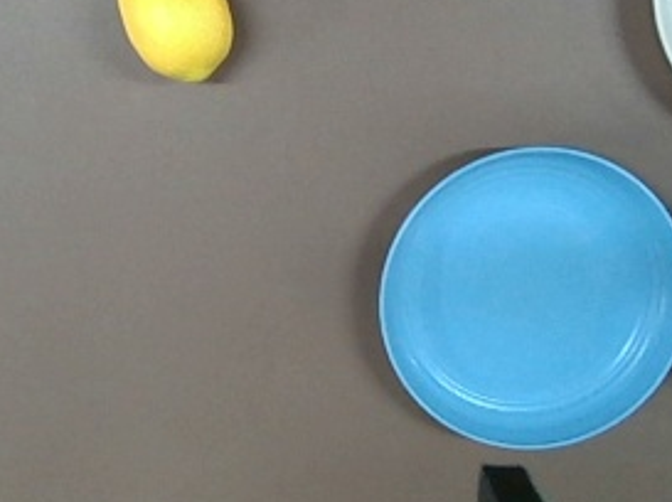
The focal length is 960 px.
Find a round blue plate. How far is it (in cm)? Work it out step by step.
Pixel: (537, 269)
Opposite edges: (534, 148), (534, 449)
Span in pixels = 449 - 148 = 301 px
True span ≈ 19.9 cm
Depth = focal length · true span / span in pixels = 960 · 19.9 / 301 = 63.5 cm
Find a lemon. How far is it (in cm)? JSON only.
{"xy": [178, 18], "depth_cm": 55.1}
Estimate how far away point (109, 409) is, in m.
0.642
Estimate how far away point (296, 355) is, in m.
0.636
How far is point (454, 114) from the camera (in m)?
0.613
